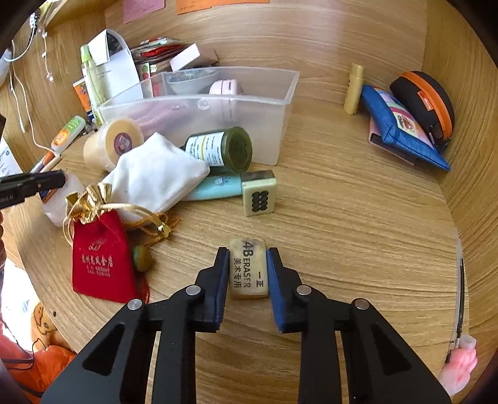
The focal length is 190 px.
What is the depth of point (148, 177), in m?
0.14
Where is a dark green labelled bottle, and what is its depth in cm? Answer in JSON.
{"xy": [227, 149], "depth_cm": 14.4}
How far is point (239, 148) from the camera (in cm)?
15.6
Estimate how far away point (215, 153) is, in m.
0.15
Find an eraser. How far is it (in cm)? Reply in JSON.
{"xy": [248, 253], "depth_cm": 11.7}
